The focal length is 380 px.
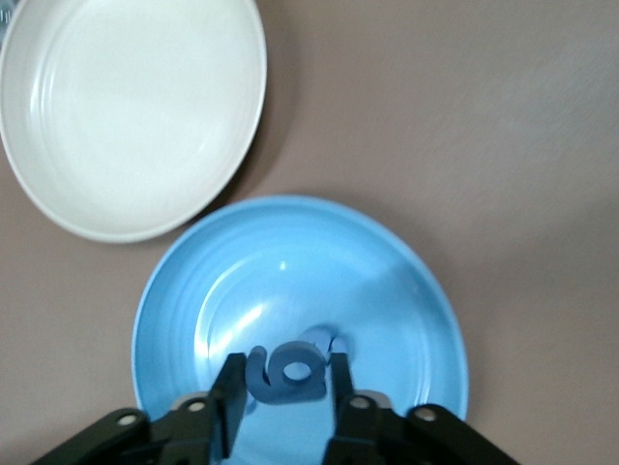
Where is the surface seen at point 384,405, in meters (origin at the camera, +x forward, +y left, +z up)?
(0.120, -0.023, -0.055)

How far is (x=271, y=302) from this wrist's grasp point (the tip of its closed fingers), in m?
0.078

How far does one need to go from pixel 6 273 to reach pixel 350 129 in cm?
29.0

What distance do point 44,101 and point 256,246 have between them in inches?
7.96

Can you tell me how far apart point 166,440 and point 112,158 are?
0.227m

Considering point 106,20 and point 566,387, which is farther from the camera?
point 106,20

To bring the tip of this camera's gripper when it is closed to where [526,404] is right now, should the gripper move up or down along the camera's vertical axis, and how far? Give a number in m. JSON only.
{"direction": "down", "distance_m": 0.036}

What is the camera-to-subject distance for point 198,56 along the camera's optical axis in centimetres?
25.1

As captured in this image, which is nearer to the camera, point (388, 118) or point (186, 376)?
point (388, 118)

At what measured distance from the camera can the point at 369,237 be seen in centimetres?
21.2

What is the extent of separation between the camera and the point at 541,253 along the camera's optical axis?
20.7 cm

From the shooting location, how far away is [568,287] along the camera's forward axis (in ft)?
0.670

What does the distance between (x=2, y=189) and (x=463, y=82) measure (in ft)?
1.139

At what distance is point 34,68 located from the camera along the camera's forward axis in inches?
10.82

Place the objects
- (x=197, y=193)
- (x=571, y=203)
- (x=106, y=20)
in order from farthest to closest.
(x=106, y=20) → (x=197, y=193) → (x=571, y=203)

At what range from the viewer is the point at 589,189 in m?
0.202

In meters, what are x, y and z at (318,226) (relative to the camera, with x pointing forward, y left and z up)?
(0.221, -0.004, 0.005)

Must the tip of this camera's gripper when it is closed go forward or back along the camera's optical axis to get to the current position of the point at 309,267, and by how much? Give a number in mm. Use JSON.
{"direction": "forward", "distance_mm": 68}

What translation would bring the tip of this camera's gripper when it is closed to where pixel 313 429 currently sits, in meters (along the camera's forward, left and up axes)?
(0.068, -0.012, -0.062)

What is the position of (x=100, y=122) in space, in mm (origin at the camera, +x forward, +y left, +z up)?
(270, 154, 81)

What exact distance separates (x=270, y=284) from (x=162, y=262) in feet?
0.219

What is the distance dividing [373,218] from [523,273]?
90 millimetres

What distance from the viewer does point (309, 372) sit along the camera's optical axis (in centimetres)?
15.1

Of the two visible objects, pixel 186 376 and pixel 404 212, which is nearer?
pixel 404 212

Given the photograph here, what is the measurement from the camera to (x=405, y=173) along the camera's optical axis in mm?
224

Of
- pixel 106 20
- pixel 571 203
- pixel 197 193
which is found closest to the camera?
pixel 571 203

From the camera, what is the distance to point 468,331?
216mm
